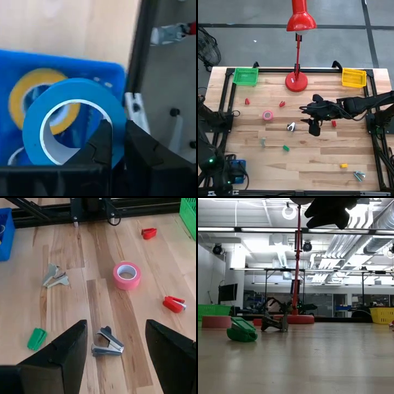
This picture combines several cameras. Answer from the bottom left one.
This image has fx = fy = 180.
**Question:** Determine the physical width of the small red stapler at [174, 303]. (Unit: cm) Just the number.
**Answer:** 2.9

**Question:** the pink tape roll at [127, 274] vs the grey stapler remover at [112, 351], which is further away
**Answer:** pink tape roll

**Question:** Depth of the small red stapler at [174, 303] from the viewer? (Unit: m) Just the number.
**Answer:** 0.352

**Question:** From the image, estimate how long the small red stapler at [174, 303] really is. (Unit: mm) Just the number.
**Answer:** 46

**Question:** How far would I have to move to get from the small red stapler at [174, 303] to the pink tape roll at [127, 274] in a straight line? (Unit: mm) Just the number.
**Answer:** 124

